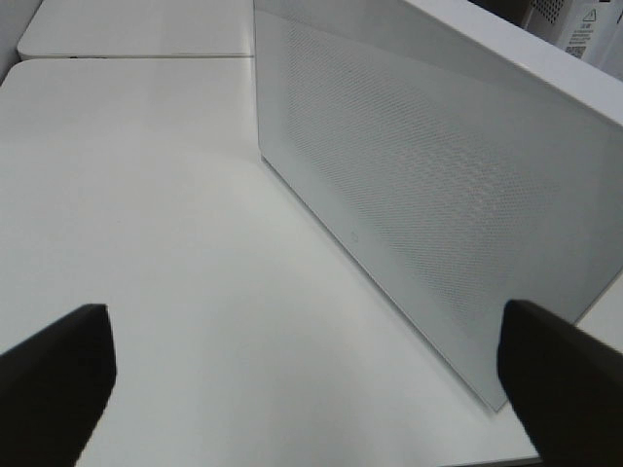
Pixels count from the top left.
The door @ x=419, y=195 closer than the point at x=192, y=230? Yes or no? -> Yes.
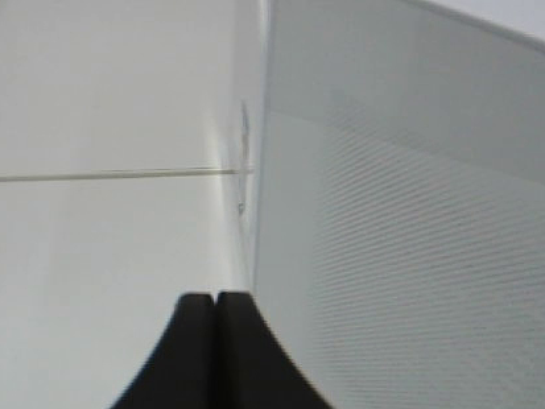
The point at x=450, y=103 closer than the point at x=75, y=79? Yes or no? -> Yes.
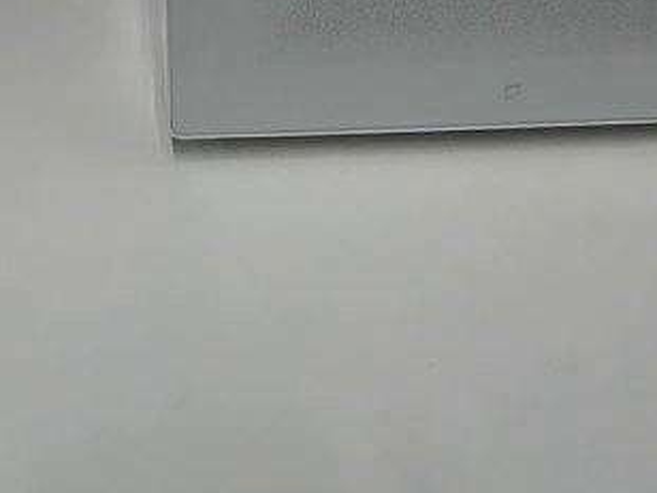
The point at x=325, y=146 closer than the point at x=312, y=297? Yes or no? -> No.
